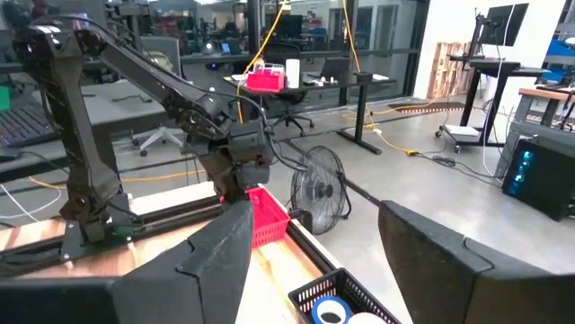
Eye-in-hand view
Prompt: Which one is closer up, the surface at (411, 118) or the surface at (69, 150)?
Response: the surface at (69, 150)

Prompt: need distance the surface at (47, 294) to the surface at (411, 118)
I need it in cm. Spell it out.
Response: four hundred ninety-two centimetres

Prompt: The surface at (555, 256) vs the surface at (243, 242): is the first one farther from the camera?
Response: yes

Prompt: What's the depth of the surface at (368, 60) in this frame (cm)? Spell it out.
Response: five hundred centimetres

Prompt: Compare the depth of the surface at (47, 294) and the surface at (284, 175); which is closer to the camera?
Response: the surface at (47, 294)

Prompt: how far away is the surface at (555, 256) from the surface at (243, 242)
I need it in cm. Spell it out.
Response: two hundred forty-nine centimetres

